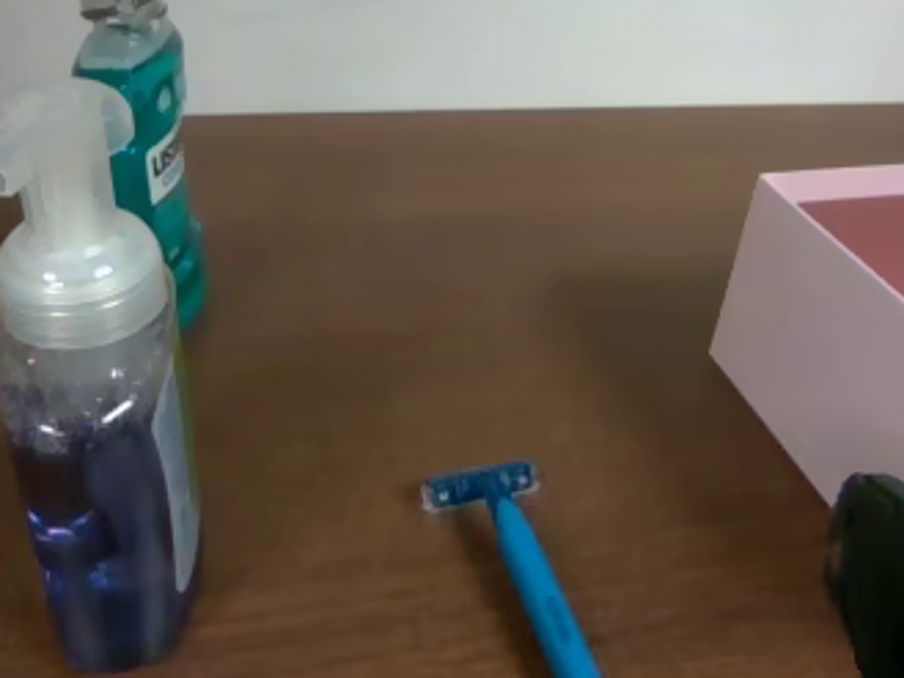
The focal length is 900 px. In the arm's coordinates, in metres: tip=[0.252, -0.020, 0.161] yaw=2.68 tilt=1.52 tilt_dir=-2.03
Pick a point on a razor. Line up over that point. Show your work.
Razor: pixel (526, 575)
Spot straight below the gripper: below the image
Gap right in the image ≈ 0.042 m
Gap up in the image ≈ 0.124 m
Image right, in the arm's axes = (cos(yaw), sin(yaw)) = (cos(2.68), sin(2.68)) = (-0.895, 0.445)
Image up, in the arm's axes = (-sin(yaw), cos(yaw)) = (-0.445, -0.895)
Move = gap right × image right + gap up × image up = 0.042 × (-0.895, 0.445) + 0.124 × (-0.445, -0.895) = (-0.093, -0.092) m
Goal = tip + move = (0.252, -0.020) + (-0.093, -0.092) = (0.159, -0.112) m
Distance to move = √((-0.093)² + (-0.092)²) = 0.131 m
Lined up before the move (within 0.02 m)? 0.131 ≥ 0.02, so no
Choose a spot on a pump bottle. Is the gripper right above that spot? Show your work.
Pump bottle: pixel (100, 437)
Spot straight below the gripper: below the image
Gap right in the image ≈ -0.074 m
Gap up in the image ≈ 0.097 m
Image right, in the arm's axes = (cos(yaw), sin(yaw)) = (cos(2.68), sin(2.68)) = (-0.895, 0.445)
Image up, in the arm's axes = (-sin(yaw), cos(yaw)) = (-0.445, -0.895)
Move = gap right × image right + gap up × image up = -0.074 × (-0.895, 0.445) + 0.097 × (-0.445, -0.895) = (0.023, -0.120) m
Goal = tip + move = (0.252, -0.020) + (0.023, -0.120) = (0.275, -0.140) m
Distance to move = √(0.023² + (-0.120)²) = 0.122 m
Lined up (within 0.02 m)? 0.122 ≥ 0.02, so no
